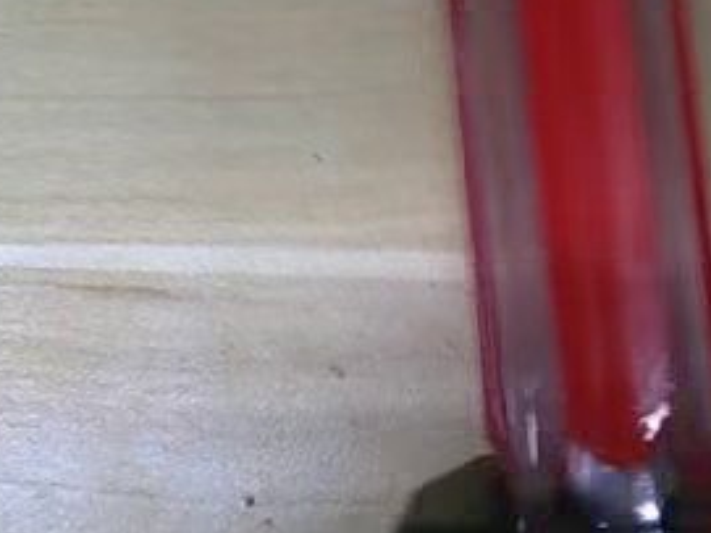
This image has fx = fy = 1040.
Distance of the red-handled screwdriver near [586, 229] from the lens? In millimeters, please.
91 millimeters or so.
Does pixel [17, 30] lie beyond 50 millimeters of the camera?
yep
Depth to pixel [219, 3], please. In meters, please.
Maybe 0.128 meters.
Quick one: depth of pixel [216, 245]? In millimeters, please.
The camera is 120 millimeters from pixel [216, 245].
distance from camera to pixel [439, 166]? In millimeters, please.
116 millimeters or so.
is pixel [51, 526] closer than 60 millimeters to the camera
nope
